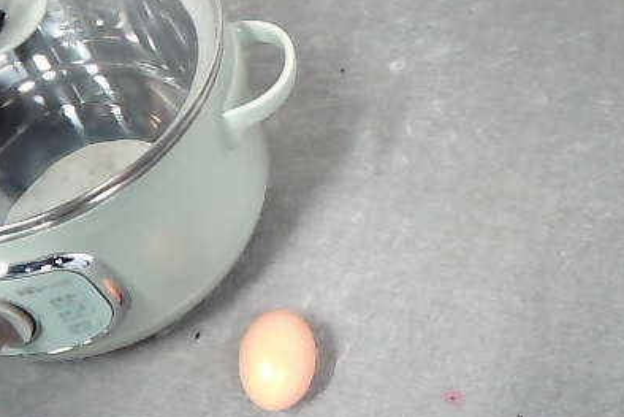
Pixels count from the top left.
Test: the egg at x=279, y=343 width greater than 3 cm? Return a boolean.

true

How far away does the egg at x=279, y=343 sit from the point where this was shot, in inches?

15.4 in

